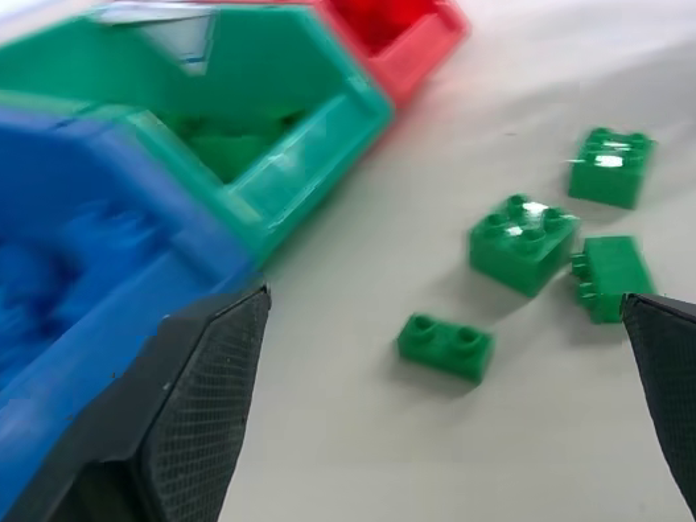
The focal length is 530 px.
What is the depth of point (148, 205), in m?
0.170
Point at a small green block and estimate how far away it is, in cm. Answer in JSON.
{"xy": [453, 348], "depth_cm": 17.2}
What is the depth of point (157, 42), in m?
0.276
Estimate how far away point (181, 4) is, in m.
0.271
